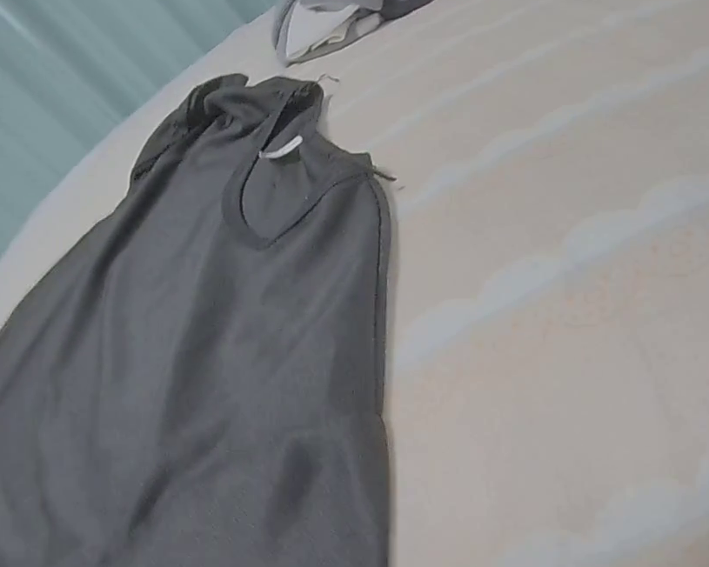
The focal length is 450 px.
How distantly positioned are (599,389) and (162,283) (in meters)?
0.258

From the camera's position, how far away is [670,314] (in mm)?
108

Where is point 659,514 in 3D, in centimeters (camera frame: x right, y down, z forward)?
(7.2, 4.8, 8.3)

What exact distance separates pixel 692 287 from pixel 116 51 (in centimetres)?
190.7

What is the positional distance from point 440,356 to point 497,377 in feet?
0.065

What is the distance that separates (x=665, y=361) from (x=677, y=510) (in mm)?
36

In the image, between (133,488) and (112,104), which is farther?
(112,104)

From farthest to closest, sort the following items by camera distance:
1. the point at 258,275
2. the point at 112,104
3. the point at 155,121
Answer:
the point at 112,104 → the point at 155,121 → the point at 258,275

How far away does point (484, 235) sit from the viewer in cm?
16.3

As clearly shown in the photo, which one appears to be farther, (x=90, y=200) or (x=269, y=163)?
(x=90, y=200)

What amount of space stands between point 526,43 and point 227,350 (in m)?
0.245

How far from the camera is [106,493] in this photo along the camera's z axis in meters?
0.161

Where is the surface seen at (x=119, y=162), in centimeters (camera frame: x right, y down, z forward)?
(-39.1, -22.6, 74.1)

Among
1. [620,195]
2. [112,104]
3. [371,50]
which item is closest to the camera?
[620,195]

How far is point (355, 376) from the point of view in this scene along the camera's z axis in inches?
5.49

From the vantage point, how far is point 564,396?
108 millimetres

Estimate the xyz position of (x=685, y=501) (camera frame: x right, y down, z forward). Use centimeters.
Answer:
(7.8, 4.4, 8.3)

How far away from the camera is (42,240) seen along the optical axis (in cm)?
77.7

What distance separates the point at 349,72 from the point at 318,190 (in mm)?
195

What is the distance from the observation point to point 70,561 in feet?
0.481

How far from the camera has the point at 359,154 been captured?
10.13 inches

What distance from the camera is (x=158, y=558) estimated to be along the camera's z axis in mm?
122

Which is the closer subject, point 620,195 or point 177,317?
point 620,195
